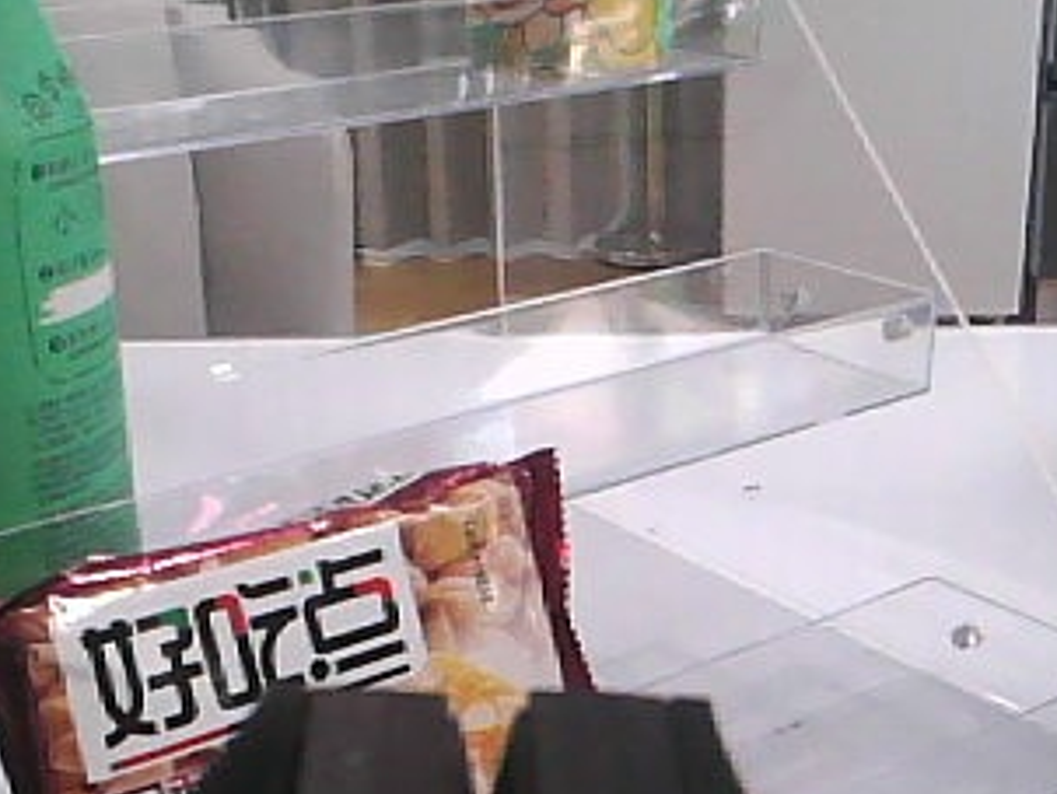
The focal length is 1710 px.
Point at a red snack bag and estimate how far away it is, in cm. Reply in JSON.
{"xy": [117, 673], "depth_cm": 34.3}
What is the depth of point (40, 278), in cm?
36.0
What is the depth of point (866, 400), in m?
0.520
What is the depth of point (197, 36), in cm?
44.1
